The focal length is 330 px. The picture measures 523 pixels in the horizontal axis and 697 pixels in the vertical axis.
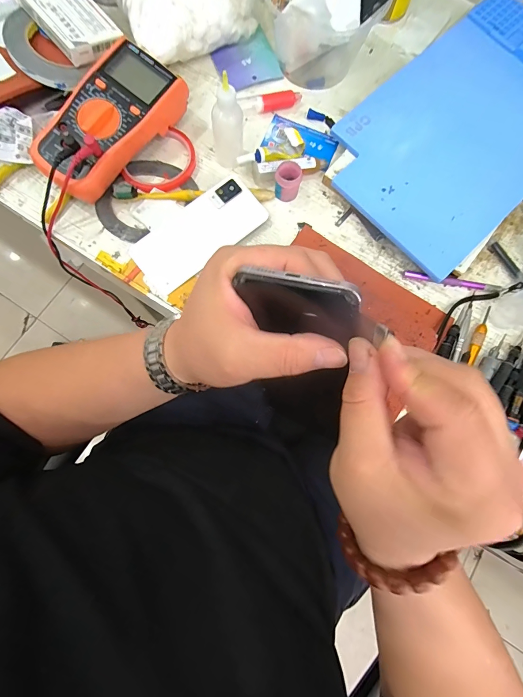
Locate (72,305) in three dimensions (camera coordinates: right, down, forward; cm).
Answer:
(-67.6, -15.4, 119.4)

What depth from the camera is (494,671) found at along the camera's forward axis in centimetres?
22.0

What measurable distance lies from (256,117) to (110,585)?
50.3 centimetres

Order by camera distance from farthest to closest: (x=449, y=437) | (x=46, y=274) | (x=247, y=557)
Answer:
(x=46, y=274), (x=247, y=557), (x=449, y=437)

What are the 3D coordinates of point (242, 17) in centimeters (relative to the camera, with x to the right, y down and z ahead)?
(-2.5, -42.5, 42.8)

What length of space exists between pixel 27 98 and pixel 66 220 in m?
0.163

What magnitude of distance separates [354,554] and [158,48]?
54.8cm

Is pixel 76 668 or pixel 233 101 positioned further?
pixel 233 101

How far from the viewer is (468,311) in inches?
15.07

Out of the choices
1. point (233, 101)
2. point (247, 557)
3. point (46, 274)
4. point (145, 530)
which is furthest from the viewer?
point (46, 274)

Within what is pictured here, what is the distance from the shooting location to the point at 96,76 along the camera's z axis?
0.367m

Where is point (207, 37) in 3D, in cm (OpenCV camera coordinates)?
(-6.7, -38.3, 41.1)

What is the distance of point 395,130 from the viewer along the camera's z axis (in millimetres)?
404

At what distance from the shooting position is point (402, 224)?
1.258 feet

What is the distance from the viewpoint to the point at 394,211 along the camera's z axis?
38.6cm

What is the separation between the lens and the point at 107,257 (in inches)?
15.20

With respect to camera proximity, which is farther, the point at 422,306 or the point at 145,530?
the point at 422,306

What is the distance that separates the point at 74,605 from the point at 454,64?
65.7 centimetres

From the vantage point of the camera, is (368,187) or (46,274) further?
(46,274)

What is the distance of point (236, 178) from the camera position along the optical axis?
15.66 inches

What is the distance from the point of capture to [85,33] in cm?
38.5

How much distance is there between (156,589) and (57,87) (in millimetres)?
527

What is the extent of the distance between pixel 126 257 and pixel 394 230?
0.310 m
